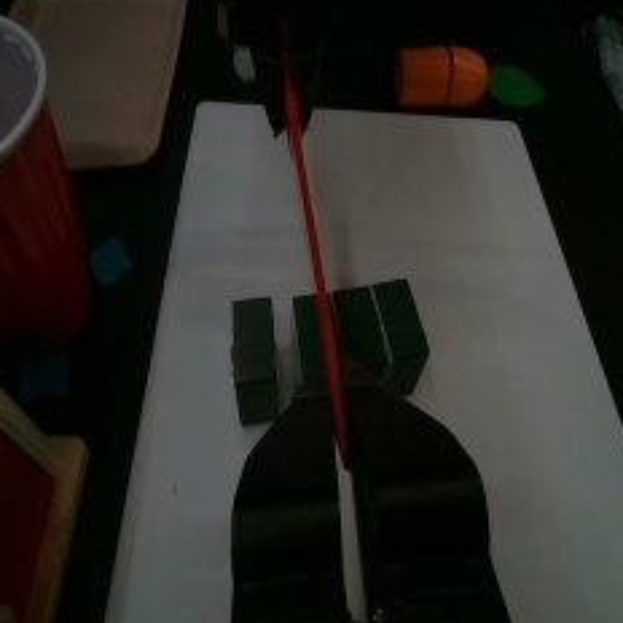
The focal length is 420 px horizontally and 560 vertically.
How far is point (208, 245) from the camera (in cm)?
27.5
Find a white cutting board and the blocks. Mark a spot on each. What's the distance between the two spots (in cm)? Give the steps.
White cutting board: at (441, 232), depth ≈ 29.7 cm
Blocks: at (267, 353), depth ≈ 20.1 cm
Difference across the image ≈ 12.5 cm
Depth difference = 29.7 - 20.1 = 9.6 cm
Distance = √(difference across the image² + depth difference²) = √(12.5² + 9.6²) = 15.8 cm
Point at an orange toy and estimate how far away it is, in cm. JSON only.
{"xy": [441, 73], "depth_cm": 34.6}
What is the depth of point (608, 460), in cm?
23.4
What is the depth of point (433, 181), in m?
0.32
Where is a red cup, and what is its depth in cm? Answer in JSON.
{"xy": [9, 167], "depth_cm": 16.7}
